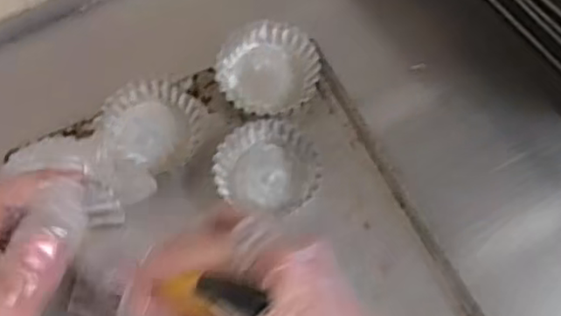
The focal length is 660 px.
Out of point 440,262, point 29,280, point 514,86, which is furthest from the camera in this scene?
point 514,86

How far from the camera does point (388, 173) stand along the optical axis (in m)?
0.631

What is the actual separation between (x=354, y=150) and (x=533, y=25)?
10.02 inches

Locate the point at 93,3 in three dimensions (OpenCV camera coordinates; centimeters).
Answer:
(-21.7, -18.0, 75.4)

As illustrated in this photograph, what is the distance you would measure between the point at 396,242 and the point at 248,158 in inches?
6.31

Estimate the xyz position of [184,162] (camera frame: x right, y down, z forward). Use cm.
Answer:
(-9.2, 0.4, 63.4)

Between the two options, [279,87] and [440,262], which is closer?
[440,262]

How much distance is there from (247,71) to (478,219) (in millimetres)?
273

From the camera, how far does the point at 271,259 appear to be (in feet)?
0.923

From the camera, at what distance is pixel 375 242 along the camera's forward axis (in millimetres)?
603

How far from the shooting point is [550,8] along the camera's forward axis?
0.681 meters

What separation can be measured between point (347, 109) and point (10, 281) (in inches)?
17.22

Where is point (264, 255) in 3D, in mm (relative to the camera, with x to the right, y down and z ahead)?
(-7, 41, 283)

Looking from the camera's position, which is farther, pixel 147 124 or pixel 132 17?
pixel 132 17

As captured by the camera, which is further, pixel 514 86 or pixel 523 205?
pixel 514 86

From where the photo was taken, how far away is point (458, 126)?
71.2cm

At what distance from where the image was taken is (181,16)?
2.624ft

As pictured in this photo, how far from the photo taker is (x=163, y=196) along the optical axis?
0.626 metres

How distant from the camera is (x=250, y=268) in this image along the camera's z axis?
280 millimetres

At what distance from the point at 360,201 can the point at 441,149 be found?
5.29 inches

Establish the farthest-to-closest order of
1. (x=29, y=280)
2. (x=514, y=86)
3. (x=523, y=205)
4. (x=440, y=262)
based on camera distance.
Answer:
(x=514, y=86) > (x=523, y=205) > (x=440, y=262) > (x=29, y=280)

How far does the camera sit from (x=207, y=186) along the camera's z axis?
0.632 meters

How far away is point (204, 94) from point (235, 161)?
8.2 cm
